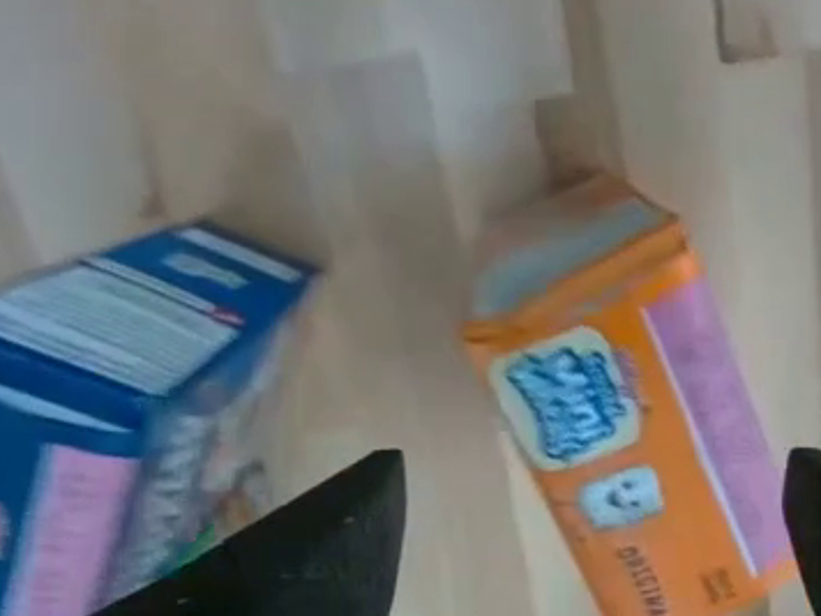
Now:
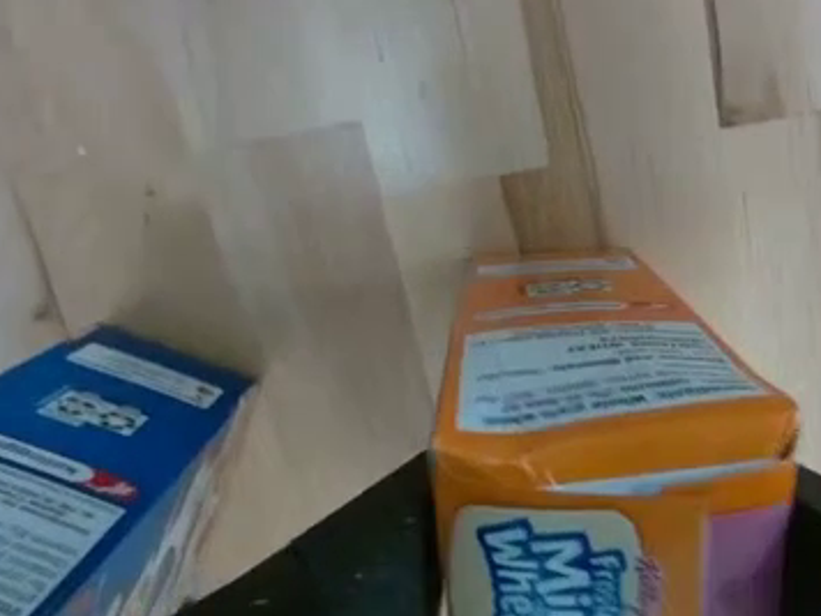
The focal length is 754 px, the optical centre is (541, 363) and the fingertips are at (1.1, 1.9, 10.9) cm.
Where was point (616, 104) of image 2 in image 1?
[633, 42]
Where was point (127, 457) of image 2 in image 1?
[236, 302]
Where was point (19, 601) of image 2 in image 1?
[176, 368]
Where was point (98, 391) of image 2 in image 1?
[206, 258]
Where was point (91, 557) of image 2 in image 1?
[219, 355]
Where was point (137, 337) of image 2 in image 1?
[229, 229]
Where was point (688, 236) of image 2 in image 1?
[694, 156]
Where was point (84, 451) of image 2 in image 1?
[205, 292]
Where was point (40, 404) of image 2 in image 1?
[166, 260]
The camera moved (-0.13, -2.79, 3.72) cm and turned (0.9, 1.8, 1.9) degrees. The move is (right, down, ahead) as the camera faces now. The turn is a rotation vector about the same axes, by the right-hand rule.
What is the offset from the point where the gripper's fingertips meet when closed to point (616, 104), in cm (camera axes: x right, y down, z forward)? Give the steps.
In image 1: (633, 42)
Lens distortion: small
Without the rotation = (633, 42) rotated by (-0.9, -1.8, -1.9) degrees = (598, 54)
Disparity in y = 54 - 104 = -50 px
Pixels from centre = 54 - 363 = -309 px
Depth = (focal length * move down - pixels from centre * move ahead) / disparity = (754 * (-2.79) - (-309) * 3.72) / (-50) = (-2103.66 - (-1149.48)) / (-50) = -954.18 / (-50) = 19.1 cm
Right of the camera = (x - centre x) * depth / focal length = (616 - 541) * 19.1 / 754 = 1.9 cm
Down from the camera = (y - centre y) * depth / focal length = (104 - 363) * 19.1 / 754 = -6.6 cm
Offset = (right, down, depth) - fingertips = (1.9, -6.6, 19.1) - (1.1, 1.9, 10.9) = (0.8, -8.5, 8.2) cm
Would closing now pinch that exact spot? no
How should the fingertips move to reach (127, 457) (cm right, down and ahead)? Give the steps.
In image 1: (236, 302)
Lens distortion: small
Without the rotation = (236, 302) rotated by (-0.9, -1.8, -1.9) degrees = (207, 324)
Disparity in y = 324 - 457 = -133 px
Pixels from centre = 324 - 363 = -39 px
Depth = (focal length * move down - pixels from centre * move ahead) / disparity = (754 * (-2.79) - (-39) * 3.72) / (-133) = (-2103.66 - (-145.08)) / (-133) = -1958.58 / (-133) = 14.7 cm
Right of the camera = (x - centre x) * depth / focal length = (127 - 541) * 14.7 / 754 = -8.1 cm
Down from the camera = (y - centre y) * depth / focal length = (457 - 363) * 14.7 / 754 = 1.8 cm
Offset = (right, down, depth) - fingertips = (-8.1, 1.8, 14.7) - (1.1, 1.9, 10.9) = (-9.2, -0.1, 3.8) cm
Would closing now pinch that exact spot? no
